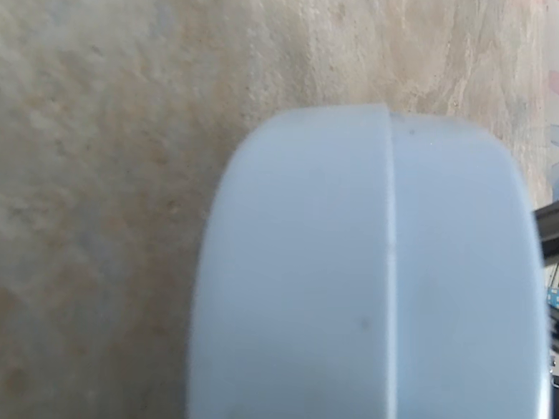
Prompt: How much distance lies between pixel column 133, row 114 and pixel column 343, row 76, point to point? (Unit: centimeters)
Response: 8.1 centimeters

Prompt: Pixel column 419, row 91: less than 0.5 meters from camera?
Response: Yep

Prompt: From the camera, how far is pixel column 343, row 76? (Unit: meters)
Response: 0.155 meters

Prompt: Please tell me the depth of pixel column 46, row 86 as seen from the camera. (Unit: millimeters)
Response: 83 millimeters

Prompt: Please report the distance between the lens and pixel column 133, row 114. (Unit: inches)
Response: 3.8 inches

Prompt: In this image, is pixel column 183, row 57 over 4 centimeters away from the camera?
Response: Yep

